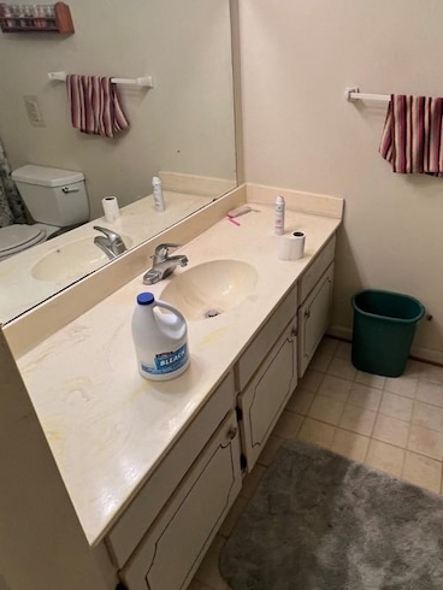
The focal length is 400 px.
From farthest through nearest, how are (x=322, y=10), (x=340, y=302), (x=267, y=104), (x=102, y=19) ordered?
(x=340, y=302) > (x=267, y=104) > (x=322, y=10) > (x=102, y=19)

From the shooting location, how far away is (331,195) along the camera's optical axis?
5.86ft

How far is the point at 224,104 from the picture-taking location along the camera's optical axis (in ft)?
5.68

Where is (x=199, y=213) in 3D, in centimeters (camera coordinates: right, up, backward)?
(-8, 34, -168)

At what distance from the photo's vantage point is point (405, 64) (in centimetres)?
139

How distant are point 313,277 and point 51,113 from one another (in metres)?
1.05

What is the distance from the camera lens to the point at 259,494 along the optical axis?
4.96 ft

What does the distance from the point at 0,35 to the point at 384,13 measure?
1233 mm

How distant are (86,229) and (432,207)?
52.7 inches

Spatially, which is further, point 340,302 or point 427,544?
point 340,302

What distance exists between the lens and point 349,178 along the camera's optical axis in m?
1.70

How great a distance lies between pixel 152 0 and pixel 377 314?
62.9 inches

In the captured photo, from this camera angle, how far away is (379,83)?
4.79 ft

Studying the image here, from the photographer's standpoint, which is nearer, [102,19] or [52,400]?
[52,400]

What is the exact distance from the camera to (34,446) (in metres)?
0.54

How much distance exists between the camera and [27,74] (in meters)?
1.06

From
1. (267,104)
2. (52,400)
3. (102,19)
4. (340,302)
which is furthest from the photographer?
(340,302)

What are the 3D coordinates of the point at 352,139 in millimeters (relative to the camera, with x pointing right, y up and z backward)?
(561, 666, -1609)

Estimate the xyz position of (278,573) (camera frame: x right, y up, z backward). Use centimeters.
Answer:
(19, -85, -129)

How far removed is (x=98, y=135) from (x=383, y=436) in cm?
155

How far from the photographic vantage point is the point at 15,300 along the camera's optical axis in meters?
1.13

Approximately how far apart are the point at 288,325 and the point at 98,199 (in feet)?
2.51

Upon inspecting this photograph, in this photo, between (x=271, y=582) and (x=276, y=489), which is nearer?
(x=271, y=582)
